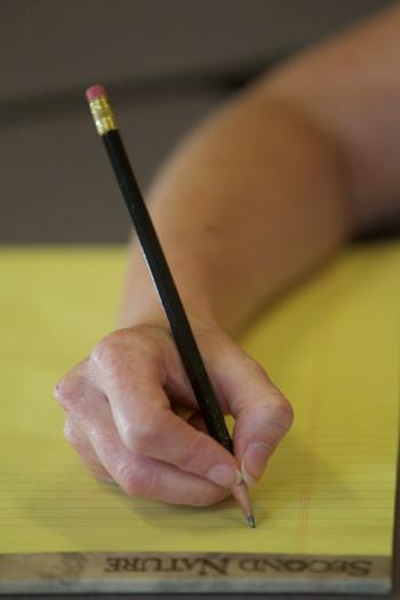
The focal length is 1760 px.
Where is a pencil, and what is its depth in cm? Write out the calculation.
Position in the image: (165, 280)
Edge pixels: (93, 88), (254, 524)
Size in pixels = √((254 - 93)² + (524 - 88)²) = 465 px
Real size ≈ 17.5 cm
Depth = focal length × real size / size in pixels = 1760 × 17.5 / 465 = 66.2 cm
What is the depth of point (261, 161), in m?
0.899
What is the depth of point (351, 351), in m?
0.791
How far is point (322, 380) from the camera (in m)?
0.764
